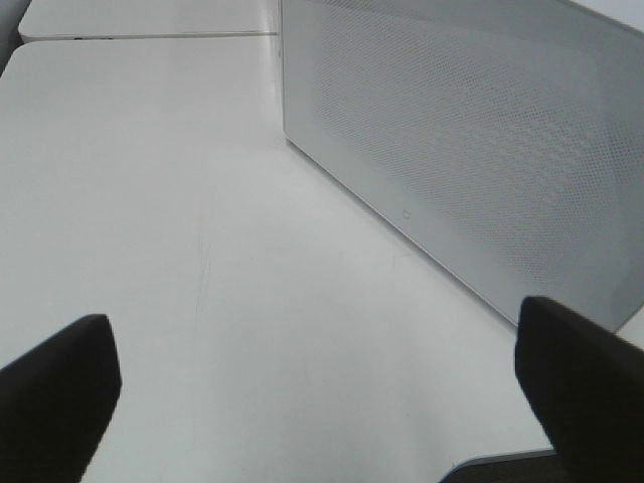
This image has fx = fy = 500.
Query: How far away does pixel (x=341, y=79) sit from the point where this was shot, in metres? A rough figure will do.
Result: 0.43 metres
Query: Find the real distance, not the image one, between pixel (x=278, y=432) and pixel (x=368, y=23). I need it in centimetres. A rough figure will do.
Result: 30 centimetres
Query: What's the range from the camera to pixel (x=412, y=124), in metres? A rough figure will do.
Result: 0.39 metres
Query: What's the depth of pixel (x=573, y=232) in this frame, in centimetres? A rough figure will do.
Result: 32 centimetres
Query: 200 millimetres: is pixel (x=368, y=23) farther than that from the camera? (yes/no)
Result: yes
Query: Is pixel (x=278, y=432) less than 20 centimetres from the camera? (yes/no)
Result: no
